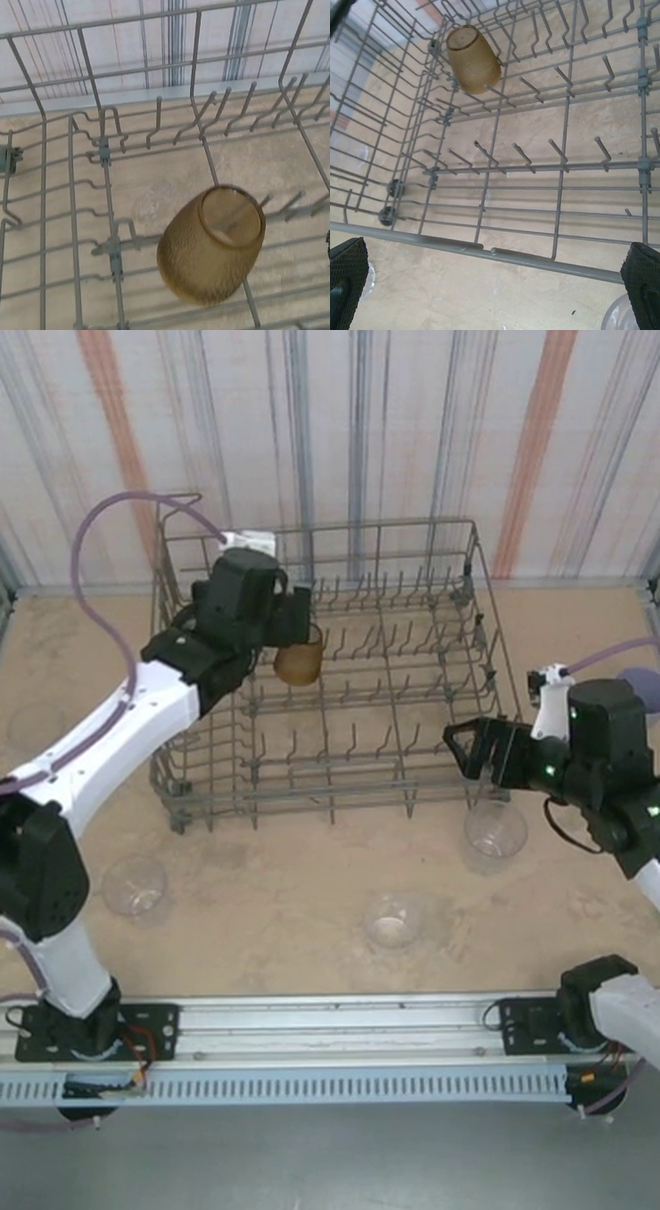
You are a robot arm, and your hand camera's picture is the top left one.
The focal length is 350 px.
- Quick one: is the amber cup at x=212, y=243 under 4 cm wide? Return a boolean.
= False
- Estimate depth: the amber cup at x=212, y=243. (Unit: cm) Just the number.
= 22.7
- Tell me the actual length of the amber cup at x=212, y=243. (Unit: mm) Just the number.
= 97
